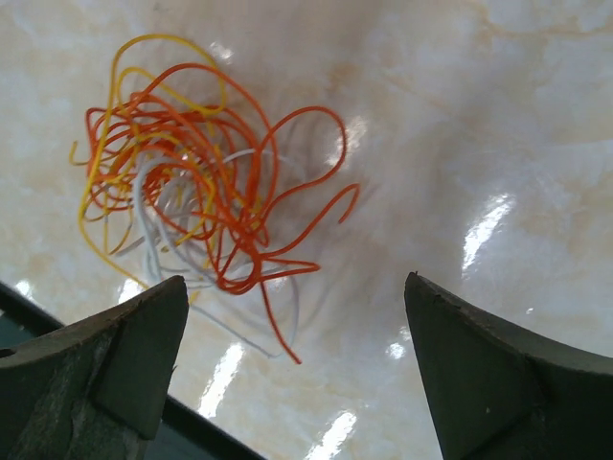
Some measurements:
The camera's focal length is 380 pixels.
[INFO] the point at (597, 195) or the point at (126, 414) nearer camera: The point at (126, 414)
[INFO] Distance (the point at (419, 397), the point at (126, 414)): 148 mm
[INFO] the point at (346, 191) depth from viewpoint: 178 mm
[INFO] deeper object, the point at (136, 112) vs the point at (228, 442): The point at (228, 442)
